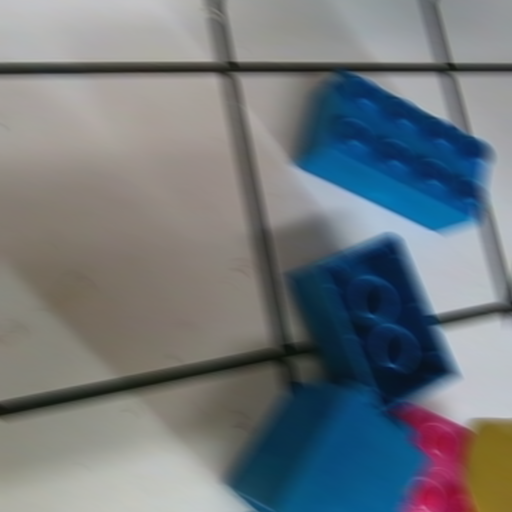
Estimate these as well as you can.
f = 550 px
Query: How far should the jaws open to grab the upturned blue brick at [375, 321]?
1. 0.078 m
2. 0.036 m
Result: 2
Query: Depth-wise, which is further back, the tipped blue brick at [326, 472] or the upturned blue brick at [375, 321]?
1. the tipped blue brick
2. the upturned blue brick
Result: 2
